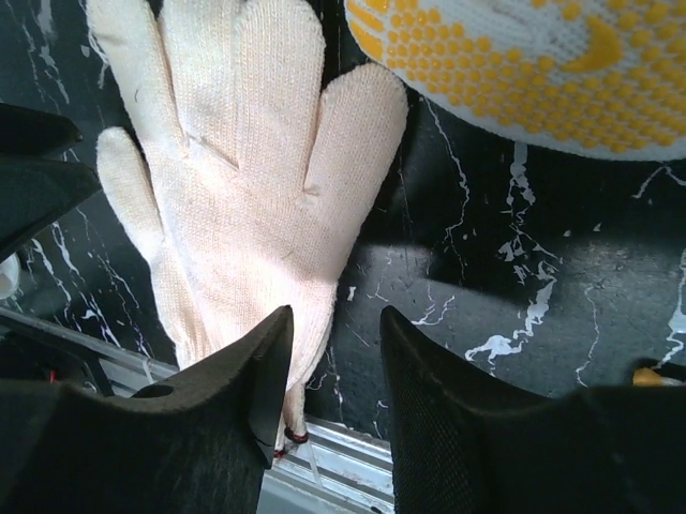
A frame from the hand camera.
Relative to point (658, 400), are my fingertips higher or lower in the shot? higher
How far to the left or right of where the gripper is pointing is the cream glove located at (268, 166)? 2.5 cm to the left
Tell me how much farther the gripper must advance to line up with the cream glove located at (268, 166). 4.4 cm
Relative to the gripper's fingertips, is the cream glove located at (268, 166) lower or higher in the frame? higher
